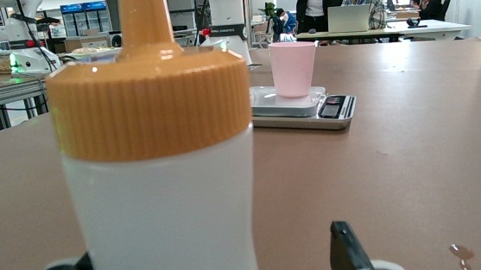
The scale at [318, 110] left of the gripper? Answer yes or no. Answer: no
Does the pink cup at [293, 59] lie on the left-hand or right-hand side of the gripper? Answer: right
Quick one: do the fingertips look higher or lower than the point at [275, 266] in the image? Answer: In the image, the fingertips appear higher than the point at [275, 266].
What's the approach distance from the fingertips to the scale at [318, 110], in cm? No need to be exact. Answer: Roughly 36 centimetres ahead of the tips.
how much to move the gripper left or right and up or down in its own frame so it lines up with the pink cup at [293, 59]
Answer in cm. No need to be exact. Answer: Move the gripper 7 centimetres to the right and 9 centimetres up.
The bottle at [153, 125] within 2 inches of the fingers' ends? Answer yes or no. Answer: no
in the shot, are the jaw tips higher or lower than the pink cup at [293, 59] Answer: The jaw tips are lower in the shot.
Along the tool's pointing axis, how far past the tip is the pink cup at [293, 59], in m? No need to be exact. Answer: 0.36 metres in the pointing direction.
